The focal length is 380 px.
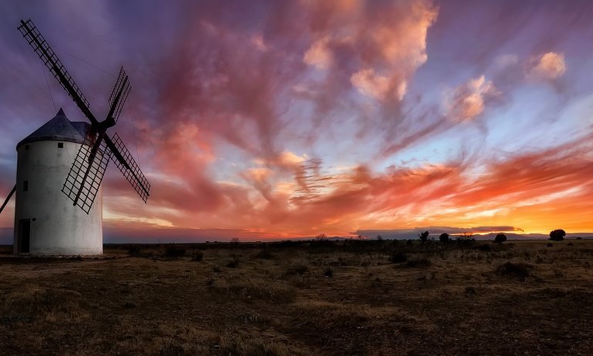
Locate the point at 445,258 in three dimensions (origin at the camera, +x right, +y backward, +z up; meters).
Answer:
(12.47, -31.86, -6.76)

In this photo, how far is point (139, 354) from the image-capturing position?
10103 millimetres

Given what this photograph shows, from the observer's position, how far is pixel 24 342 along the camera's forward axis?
1044 centimetres

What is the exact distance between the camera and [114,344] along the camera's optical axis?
1077 cm

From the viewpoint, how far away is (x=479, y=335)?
35.6 feet

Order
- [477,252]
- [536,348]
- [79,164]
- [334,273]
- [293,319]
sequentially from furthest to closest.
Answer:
[477,252]
[79,164]
[334,273]
[293,319]
[536,348]

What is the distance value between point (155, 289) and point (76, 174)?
1725 centimetres

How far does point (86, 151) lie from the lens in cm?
3142

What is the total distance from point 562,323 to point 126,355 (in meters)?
12.6

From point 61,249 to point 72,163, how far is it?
673 centimetres

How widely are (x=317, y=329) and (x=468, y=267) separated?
15758 millimetres

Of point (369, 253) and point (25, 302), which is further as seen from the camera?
point (369, 253)

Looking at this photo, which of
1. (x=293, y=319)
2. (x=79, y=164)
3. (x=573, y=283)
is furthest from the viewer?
(x=79, y=164)

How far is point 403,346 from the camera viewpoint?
1062cm

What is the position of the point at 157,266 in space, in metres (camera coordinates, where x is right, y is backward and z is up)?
(-9.07, -24.87, -5.79)

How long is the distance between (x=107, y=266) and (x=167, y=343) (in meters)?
14.7

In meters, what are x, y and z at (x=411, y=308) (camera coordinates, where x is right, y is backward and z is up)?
(4.49, -14.90, -5.10)

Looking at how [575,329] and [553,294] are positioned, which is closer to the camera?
[575,329]

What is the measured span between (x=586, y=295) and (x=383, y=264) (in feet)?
52.6

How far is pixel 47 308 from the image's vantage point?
13310mm

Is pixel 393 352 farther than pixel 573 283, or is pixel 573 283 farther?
pixel 573 283

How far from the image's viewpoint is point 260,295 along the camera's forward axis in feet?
60.3

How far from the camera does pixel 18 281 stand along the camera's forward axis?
56.0 ft
